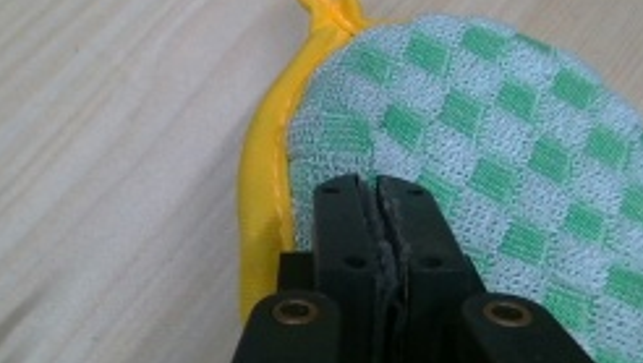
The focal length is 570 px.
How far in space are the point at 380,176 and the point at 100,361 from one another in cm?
8.5

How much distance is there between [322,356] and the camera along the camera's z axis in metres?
0.063

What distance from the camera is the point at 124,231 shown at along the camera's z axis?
0.153 metres

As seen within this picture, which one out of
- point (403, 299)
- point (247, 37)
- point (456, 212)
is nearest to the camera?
point (403, 299)

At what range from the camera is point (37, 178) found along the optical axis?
0.157 meters

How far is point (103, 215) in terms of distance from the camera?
155 millimetres

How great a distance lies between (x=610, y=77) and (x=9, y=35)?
185mm

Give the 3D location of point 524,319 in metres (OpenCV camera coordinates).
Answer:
(0.025, 0.017, 0.071)

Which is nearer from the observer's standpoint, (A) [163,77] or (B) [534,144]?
(B) [534,144]

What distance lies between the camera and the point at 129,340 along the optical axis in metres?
0.144

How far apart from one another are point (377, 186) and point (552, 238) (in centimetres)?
4.4

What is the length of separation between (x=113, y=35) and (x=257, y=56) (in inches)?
1.76

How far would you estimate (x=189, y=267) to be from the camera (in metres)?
0.151

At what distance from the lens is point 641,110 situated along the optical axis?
0.172m

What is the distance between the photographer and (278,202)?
0.121 m

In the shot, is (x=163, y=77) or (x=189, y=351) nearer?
(x=189, y=351)

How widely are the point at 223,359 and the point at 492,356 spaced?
94 millimetres

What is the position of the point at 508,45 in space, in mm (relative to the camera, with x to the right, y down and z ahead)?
(50, -36, 153)

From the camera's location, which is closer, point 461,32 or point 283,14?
point 461,32

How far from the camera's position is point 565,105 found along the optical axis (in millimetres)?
147

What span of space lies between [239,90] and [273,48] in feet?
0.058

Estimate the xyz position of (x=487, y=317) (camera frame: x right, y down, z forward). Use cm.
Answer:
(2.1, 1.7, 7.2)

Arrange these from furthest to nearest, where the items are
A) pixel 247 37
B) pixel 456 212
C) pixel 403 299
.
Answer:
pixel 247 37
pixel 456 212
pixel 403 299
